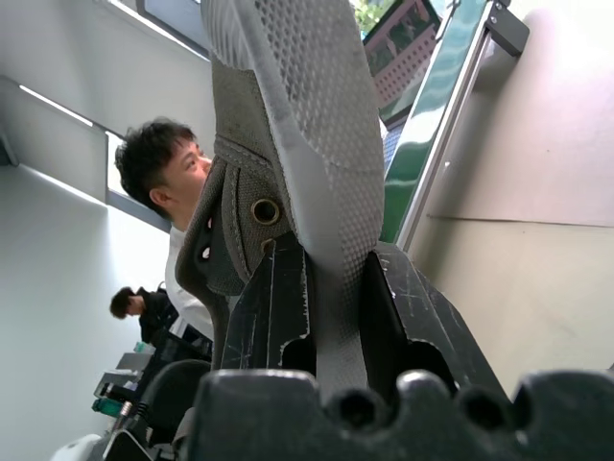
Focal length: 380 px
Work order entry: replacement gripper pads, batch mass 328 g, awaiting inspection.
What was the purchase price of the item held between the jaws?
The photo cannot show its price.
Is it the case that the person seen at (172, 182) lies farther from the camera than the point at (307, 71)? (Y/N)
Y
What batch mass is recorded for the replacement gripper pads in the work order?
328 g
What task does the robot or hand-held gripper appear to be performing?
Gripping and holding a shoe
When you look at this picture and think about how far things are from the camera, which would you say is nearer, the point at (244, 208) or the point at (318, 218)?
The point at (318, 218)
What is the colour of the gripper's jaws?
The gripper's jaws are black.
